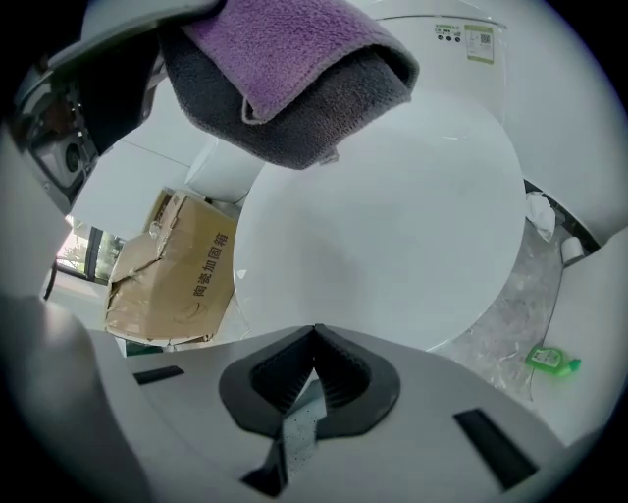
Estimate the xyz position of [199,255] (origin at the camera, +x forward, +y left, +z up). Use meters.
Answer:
(0.582, 0.525, -0.011)

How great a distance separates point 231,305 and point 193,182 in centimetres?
84.3

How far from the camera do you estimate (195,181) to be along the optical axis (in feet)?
2.546

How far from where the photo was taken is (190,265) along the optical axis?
558mm

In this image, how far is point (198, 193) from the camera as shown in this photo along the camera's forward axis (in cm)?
90.5

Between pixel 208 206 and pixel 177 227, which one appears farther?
pixel 208 206

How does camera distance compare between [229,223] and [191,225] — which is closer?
[191,225]

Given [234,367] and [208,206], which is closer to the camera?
[234,367]

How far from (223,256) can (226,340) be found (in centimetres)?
48.9

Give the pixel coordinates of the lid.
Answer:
(392,227)

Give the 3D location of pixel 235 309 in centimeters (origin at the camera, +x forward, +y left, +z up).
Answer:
(74.2, 43.5, -31.5)

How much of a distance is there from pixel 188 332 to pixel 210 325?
0.130m

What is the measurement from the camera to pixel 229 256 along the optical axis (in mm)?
705

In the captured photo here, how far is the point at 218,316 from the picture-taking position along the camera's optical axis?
2.424 ft

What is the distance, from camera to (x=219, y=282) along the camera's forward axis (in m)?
0.696

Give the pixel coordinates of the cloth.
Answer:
(293, 70)

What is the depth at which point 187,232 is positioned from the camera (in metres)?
0.514

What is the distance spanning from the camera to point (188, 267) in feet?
1.814

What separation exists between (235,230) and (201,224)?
0.554 feet
